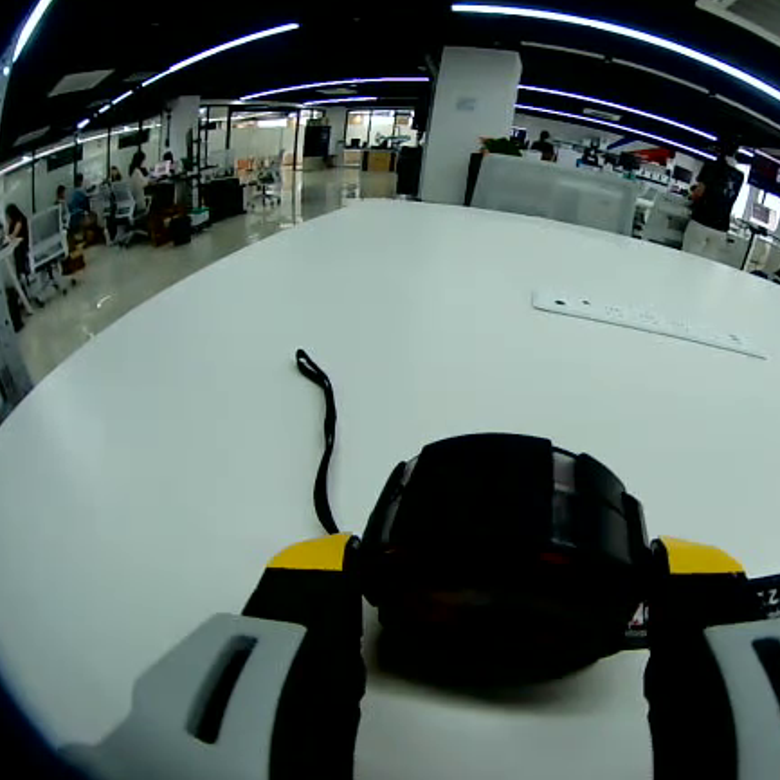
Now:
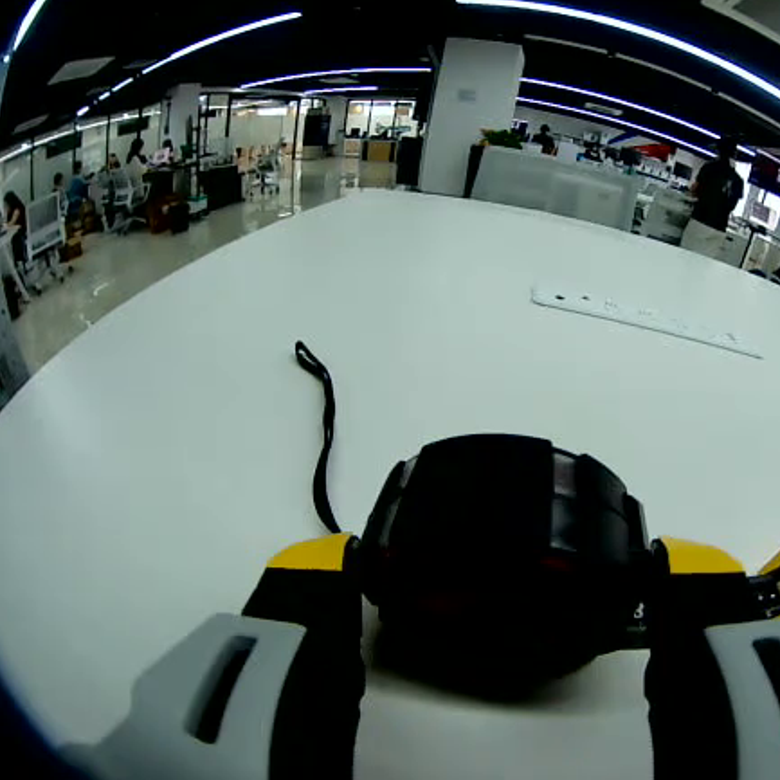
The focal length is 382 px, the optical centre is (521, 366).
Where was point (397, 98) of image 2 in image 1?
[396, 107]
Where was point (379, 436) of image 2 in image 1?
[381, 441]
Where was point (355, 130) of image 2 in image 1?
[355, 141]
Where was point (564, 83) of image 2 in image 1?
[562, 90]
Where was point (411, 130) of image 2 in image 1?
[411, 140]
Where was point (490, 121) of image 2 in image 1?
[489, 129]
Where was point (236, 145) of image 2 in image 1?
[237, 156]
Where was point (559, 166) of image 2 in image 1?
[559, 173]
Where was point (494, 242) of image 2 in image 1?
[495, 249]
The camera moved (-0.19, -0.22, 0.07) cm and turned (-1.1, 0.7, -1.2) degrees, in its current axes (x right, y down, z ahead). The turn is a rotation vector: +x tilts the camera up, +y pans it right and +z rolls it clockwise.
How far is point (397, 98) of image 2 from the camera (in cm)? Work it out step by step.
Same point in image 1: (396, 107)
Lens distortion: too large to triangulate
Depth ≈ 463.6 cm
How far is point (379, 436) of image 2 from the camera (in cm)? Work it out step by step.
Same point in image 1: (381, 441)
Lens distortion: too large to triangulate
Depth ≈ 19.6 cm
